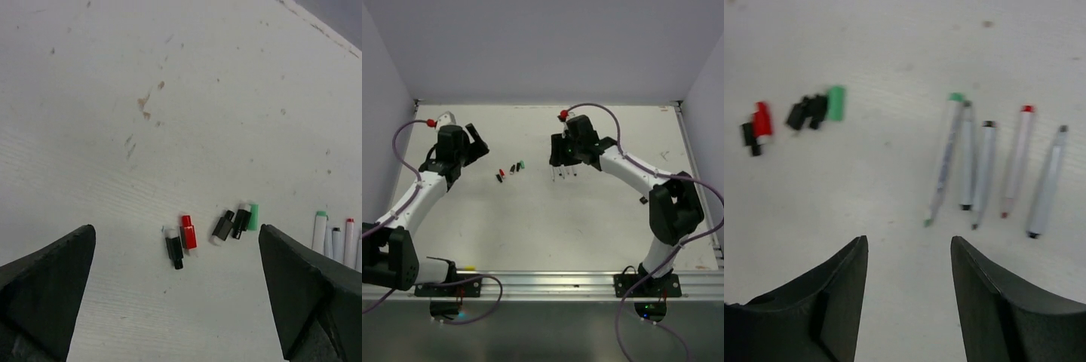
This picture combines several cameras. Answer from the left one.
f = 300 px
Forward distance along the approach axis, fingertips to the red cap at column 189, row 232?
Around 8.3cm to go.

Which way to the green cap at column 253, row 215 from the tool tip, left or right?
Hmm, right.

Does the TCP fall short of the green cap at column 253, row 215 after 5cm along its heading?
Yes.

